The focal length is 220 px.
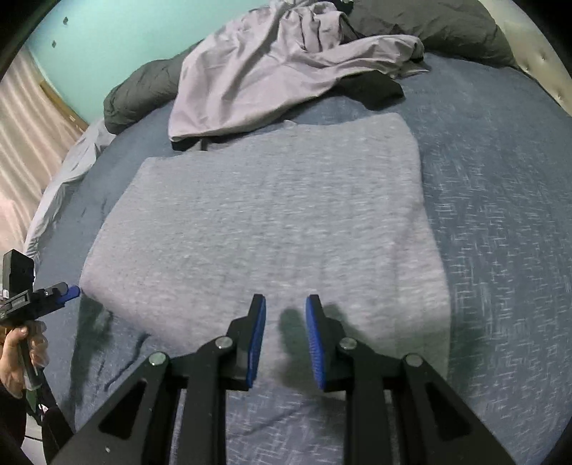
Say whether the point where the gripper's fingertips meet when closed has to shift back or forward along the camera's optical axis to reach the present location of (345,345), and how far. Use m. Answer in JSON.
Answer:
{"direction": "back", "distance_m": 0.053}

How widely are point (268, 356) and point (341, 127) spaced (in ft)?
0.809

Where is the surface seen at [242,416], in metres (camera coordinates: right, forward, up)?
(-0.037, 0.143, -0.144)

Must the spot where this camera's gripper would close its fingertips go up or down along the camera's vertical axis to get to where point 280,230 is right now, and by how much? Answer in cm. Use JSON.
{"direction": "up", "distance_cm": 4.9}

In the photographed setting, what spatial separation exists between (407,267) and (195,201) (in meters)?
0.234

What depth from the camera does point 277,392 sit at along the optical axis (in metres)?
0.146

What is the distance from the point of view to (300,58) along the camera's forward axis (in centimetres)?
31.4

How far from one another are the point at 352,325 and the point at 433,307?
0.186ft

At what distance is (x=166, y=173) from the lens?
309 millimetres

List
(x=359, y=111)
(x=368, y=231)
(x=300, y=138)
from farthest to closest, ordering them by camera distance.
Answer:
(x=359, y=111) > (x=300, y=138) > (x=368, y=231)

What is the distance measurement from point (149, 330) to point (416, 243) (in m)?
0.251

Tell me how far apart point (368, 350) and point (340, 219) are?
11.5 centimetres

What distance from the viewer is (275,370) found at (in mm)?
131

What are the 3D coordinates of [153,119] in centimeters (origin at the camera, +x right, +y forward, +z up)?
(-51.3, 63.0, 49.0)

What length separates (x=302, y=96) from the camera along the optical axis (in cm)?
30.4

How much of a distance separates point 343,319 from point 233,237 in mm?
120

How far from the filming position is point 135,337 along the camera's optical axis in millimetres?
216

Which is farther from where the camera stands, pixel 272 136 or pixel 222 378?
pixel 272 136

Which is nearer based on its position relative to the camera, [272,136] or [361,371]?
[361,371]

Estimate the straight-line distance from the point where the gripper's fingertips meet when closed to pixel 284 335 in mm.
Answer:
25

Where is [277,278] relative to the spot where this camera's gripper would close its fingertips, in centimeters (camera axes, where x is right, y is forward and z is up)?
(-0.7, 3.2, 1.2)

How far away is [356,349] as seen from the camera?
0.240 ft

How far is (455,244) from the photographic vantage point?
0.152 meters

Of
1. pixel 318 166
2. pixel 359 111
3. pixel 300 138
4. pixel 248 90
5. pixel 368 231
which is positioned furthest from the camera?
pixel 248 90

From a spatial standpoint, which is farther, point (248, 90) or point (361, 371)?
point (248, 90)

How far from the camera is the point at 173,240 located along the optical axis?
0.216 m

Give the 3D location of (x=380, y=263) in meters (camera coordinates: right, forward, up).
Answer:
(0.065, 0.140, -0.012)
